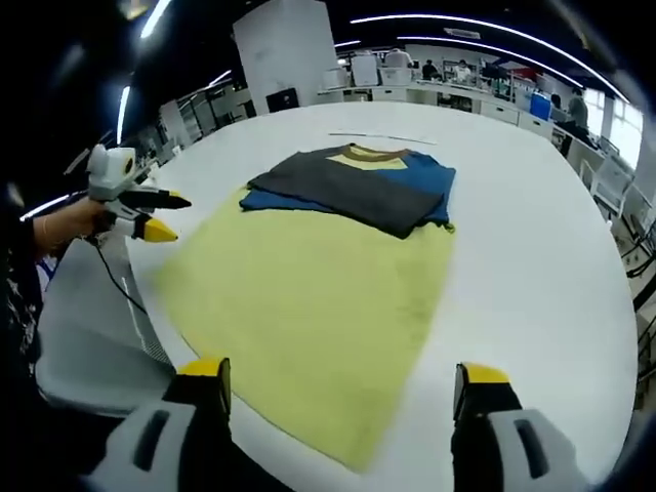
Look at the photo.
<question>Say the depth of the spot at pixel (425, 207). [meters]</question>
<answer>0.23 m, roughly.</answer>
<question>Looking at this photo, what's the depth of the spot at pixel (458, 407), in meters?</question>
<answer>About 0.07 m from the camera.</answer>
<question>Looking at this photo, would you say the spot at pixel (385, 264) is nearer to the camera than the spot at pixel (438, 188)?</question>
<answer>Yes.</answer>
